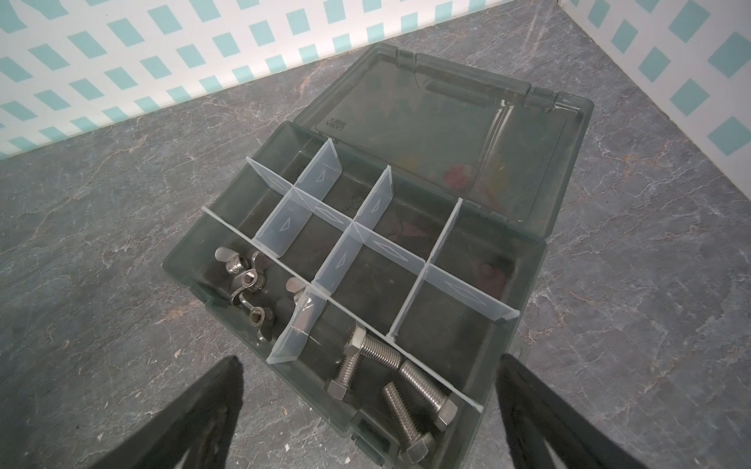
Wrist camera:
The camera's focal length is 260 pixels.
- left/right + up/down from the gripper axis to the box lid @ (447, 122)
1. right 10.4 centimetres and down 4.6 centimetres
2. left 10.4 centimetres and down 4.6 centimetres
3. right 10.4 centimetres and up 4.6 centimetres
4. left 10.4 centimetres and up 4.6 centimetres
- 3
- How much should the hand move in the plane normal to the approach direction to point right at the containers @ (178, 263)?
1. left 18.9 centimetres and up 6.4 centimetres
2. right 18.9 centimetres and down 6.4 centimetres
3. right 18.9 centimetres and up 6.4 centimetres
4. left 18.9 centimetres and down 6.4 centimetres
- 4
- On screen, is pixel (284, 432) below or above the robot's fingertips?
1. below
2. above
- 1
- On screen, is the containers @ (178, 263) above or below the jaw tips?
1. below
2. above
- 2
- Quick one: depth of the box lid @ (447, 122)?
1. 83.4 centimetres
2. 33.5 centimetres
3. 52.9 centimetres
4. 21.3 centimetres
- 2
